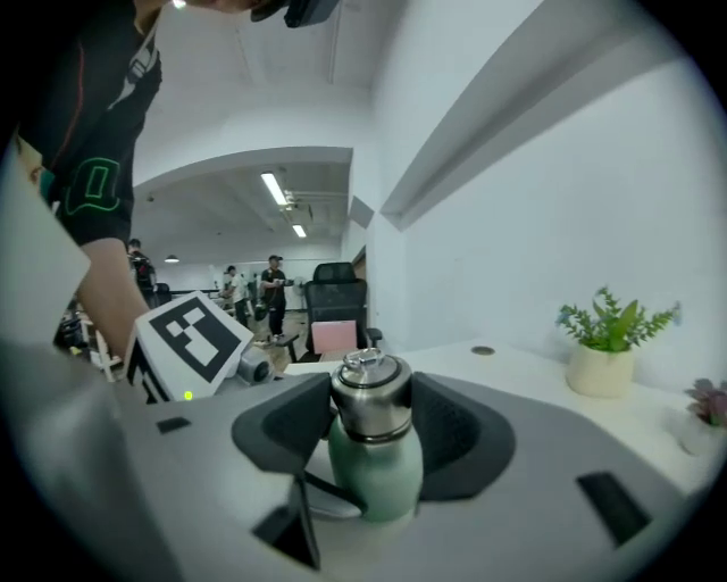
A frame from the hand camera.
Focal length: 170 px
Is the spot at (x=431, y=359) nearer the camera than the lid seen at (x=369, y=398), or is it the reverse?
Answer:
the lid seen at (x=369, y=398)
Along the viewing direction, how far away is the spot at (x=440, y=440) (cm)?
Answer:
approx. 6.4cm
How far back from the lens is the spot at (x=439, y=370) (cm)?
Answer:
approx. 35.5cm
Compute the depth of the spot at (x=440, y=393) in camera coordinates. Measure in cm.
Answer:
approx. 7.0cm
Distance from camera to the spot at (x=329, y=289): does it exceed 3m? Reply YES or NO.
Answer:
NO
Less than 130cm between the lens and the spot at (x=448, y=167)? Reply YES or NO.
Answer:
YES
